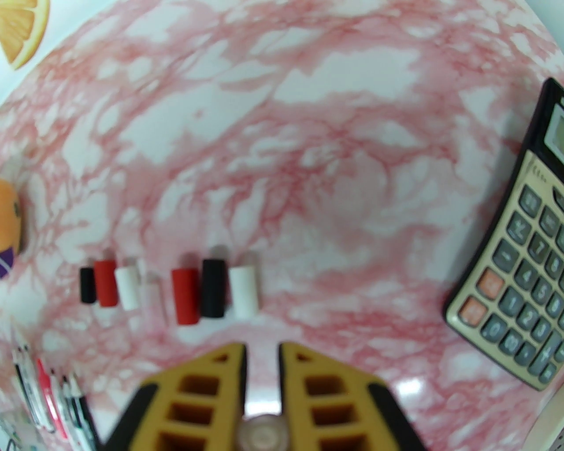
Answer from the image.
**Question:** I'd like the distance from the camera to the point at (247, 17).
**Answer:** Roughly 21.3 centimeters.

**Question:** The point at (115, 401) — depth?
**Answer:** The camera is 19.8 centimeters from the point at (115, 401).

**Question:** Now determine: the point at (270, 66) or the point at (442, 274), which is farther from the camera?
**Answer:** I'd go with the point at (270, 66).

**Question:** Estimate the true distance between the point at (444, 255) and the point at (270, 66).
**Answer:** It comes to 17.7 centimeters.

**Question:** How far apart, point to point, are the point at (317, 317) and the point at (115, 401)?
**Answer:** About 20.6 centimeters.

